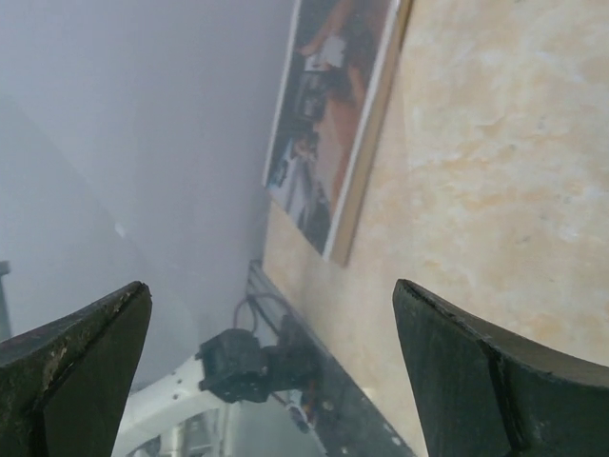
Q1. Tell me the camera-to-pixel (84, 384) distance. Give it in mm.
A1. 94

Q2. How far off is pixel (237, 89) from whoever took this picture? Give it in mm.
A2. 740

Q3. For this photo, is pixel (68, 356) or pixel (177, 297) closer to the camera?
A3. pixel (68, 356)

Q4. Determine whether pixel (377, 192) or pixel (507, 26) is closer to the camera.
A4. pixel (507, 26)

